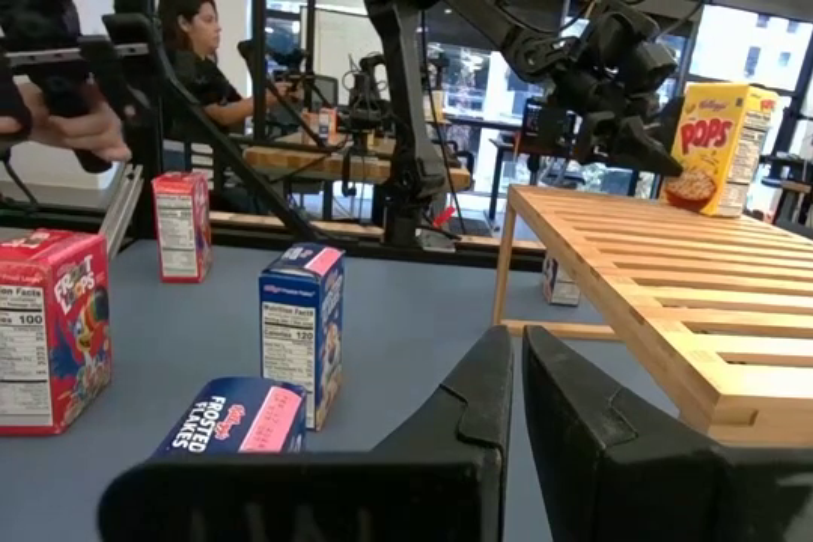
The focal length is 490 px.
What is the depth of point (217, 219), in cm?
77.5
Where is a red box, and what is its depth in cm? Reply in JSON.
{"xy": [182, 220], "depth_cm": 55.1}
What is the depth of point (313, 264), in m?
0.34
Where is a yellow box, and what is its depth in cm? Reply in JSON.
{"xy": [727, 107], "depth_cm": 44.5}
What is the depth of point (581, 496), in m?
0.07
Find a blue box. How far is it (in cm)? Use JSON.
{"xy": [243, 419], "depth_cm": 17.8}
